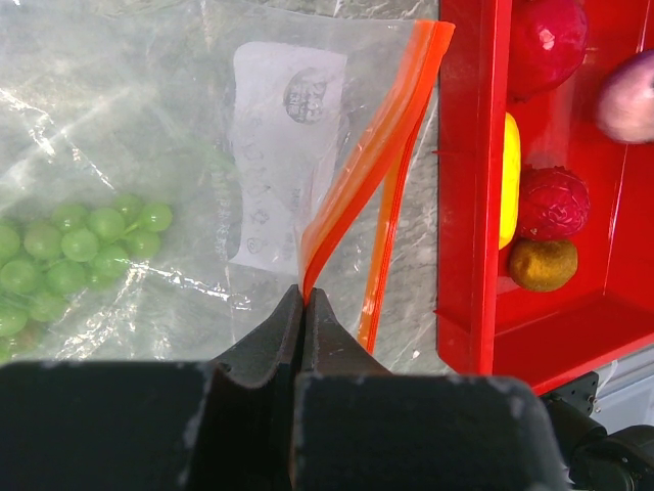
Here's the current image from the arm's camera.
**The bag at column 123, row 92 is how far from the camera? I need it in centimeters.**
23.8

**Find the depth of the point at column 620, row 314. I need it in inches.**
17.6

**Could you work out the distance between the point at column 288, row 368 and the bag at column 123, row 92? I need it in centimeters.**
23.0

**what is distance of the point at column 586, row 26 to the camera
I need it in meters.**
0.272

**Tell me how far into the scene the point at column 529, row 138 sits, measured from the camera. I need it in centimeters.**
37.2

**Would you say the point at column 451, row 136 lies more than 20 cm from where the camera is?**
Yes

